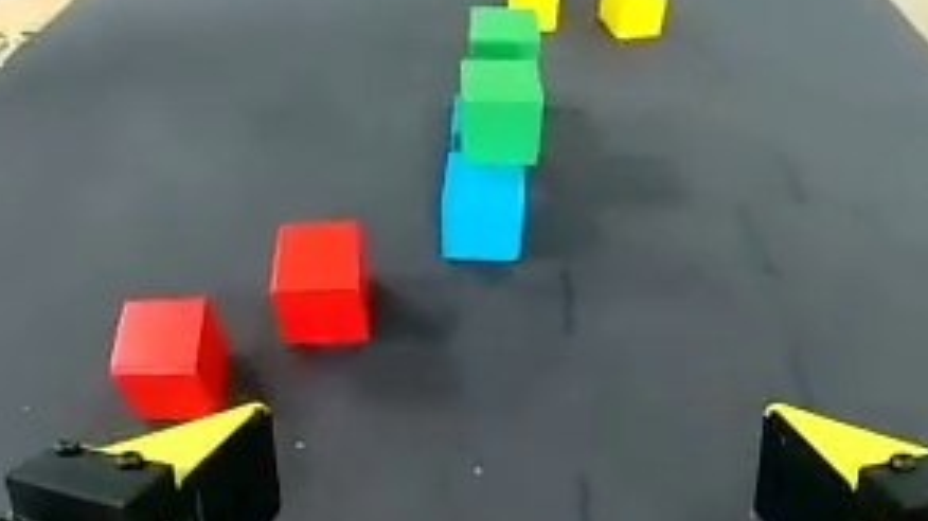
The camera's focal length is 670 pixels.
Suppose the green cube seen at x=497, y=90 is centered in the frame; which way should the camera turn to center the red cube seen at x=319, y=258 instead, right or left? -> left
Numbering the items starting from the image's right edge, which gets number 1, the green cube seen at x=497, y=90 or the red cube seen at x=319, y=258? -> the green cube
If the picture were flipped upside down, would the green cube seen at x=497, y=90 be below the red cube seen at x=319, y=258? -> yes
